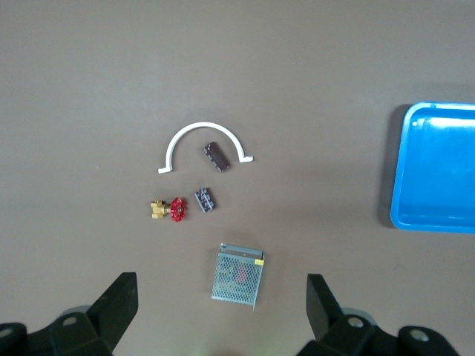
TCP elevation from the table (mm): 466
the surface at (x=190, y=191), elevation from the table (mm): 0
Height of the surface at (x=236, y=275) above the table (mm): 35
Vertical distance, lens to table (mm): 616
